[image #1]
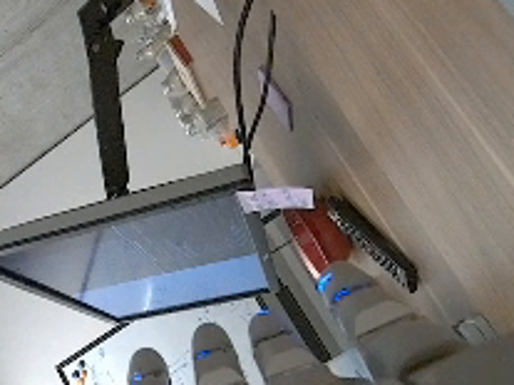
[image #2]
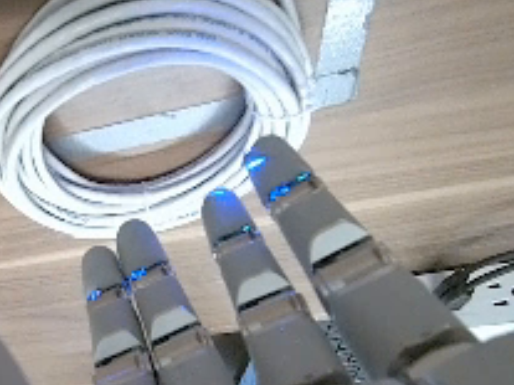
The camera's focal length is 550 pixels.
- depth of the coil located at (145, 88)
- ~25.8 cm
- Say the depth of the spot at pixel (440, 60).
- ~29.4 cm
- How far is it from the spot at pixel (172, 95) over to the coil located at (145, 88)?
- ~1.4 cm
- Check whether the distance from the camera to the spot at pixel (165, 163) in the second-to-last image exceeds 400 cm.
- no
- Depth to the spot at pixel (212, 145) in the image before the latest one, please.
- ~239.0 cm
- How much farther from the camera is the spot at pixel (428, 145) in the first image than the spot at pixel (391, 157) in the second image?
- 12.2 cm
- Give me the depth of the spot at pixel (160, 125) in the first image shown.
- ~239.9 cm
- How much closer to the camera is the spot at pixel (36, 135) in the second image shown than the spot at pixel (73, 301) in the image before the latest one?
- 72.2 cm
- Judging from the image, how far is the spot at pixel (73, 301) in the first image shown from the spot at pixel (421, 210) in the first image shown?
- ~63.4 cm
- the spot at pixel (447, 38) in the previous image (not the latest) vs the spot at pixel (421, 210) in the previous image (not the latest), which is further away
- the spot at pixel (421, 210) in the previous image (not the latest)
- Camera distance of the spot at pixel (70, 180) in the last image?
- ~27.2 cm
